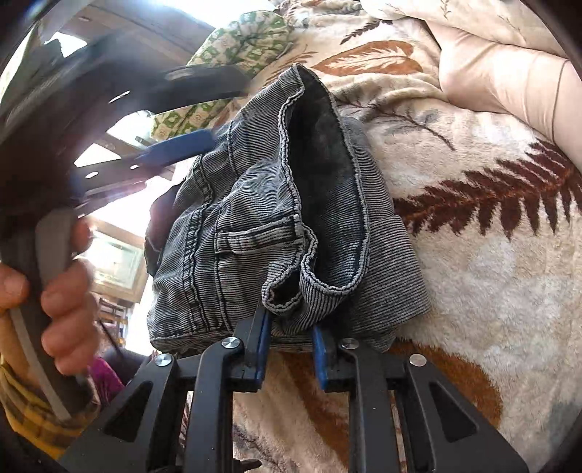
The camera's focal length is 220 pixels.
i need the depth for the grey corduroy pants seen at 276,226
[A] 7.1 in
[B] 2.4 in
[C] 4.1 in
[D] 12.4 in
C
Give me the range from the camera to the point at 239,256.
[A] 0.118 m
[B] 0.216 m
A
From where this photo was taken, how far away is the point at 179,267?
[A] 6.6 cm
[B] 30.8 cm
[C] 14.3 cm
C
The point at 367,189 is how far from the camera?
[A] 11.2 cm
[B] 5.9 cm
A
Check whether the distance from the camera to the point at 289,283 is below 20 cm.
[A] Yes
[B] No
A
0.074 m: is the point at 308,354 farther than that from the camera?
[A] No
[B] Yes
B
